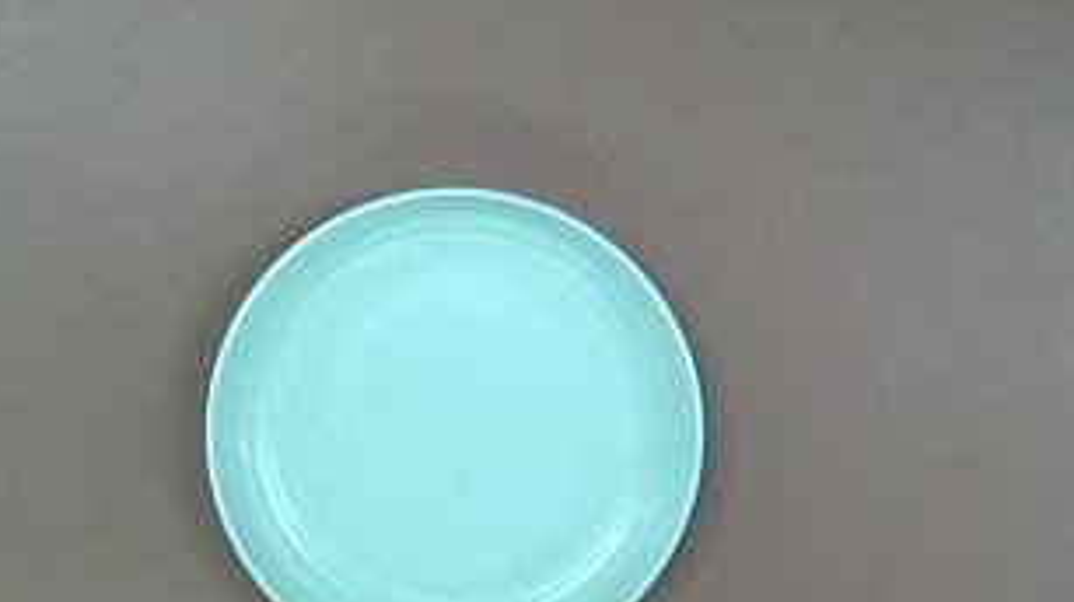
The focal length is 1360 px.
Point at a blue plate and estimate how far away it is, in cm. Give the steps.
Position in the image: (453, 400)
Edge pixels: (208, 434), (701, 434)
Size in the image = 701 − 208 = 493 px
Physical size ≈ 19.8 cm
Distance from the camera = focal length × physical size ÷ size in the image = 1360 × 19.8 ÷ 493 = 54.6 cm
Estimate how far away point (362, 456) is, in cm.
56.1
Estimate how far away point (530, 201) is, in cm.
55.7
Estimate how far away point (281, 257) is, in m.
0.550
